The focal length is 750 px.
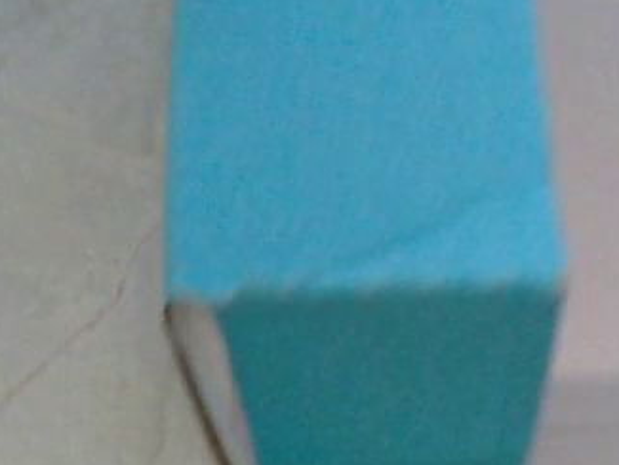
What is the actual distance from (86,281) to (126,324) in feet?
0.046

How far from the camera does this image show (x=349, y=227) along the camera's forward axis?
0.164 ft

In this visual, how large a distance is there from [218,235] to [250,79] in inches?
0.45

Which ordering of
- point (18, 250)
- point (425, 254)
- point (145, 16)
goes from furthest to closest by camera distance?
point (145, 16) > point (18, 250) > point (425, 254)

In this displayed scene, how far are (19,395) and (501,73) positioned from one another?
0.477ft

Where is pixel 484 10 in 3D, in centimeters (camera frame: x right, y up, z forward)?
(1.2, 1.5, 5.3)

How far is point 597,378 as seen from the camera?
0.672ft

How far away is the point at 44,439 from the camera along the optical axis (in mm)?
164

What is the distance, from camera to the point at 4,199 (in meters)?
0.179

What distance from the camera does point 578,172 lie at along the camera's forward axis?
0.227 metres

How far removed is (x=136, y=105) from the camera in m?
0.197

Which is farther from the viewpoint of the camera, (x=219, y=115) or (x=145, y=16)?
(x=145, y=16)

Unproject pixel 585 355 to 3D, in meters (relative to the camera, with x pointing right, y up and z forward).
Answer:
(0.078, -0.035, 0.206)

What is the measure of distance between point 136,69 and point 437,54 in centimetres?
16.0

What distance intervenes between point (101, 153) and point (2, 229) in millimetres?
30

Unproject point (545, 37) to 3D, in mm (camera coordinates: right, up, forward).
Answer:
(76, 62, 242)

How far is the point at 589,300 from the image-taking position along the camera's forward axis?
21.3 cm

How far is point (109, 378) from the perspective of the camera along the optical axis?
6.75 inches

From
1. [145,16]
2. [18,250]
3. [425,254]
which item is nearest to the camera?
[425,254]

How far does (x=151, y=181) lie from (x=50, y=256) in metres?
0.031

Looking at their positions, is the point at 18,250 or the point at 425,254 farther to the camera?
the point at 18,250

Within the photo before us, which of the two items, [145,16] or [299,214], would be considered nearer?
[299,214]

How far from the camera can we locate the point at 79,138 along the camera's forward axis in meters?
0.189
